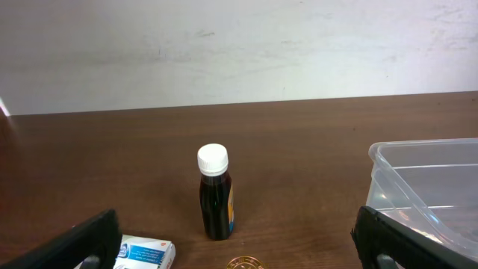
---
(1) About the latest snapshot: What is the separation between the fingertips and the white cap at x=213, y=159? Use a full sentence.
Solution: The distance from the fingertips to the white cap at x=213, y=159 is 14.4 centimetres.
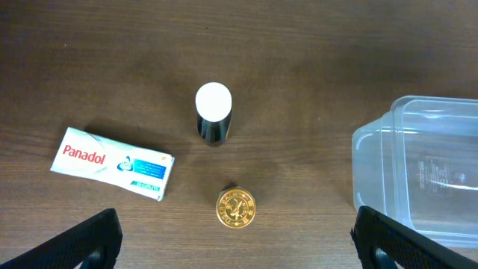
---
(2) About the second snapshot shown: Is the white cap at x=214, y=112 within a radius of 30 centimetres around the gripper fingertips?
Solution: yep
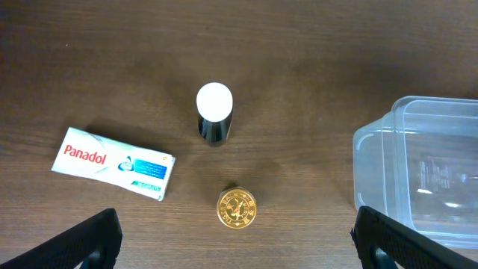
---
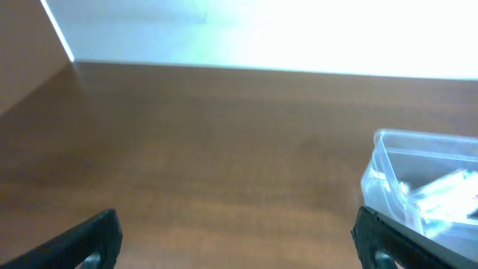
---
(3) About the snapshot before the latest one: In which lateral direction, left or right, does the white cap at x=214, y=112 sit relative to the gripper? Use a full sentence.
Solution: Relative to the end effector, the white cap at x=214, y=112 falls on the left.
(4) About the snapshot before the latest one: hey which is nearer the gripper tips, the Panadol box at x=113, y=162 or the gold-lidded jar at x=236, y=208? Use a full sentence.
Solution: Measured against the Panadol box at x=113, y=162 and the gold-lidded jar at x=236, y=208, the gripper tips sit closer to the gold-lidded jar.
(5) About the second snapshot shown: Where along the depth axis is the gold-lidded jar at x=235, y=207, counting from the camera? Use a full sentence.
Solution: The gold-lidded jar at x=235, y=207 appears at a camera distance of 24.3 centimetres.
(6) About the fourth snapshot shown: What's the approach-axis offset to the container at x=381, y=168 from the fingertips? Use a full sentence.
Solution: The forward distance from the fingertips along the tool axis to the container at x=381, y=168 is 18.5 centimetres.
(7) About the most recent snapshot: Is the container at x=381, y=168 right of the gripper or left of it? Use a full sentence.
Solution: For alignment with the container at x=381, y=168, the direction of travel is right.
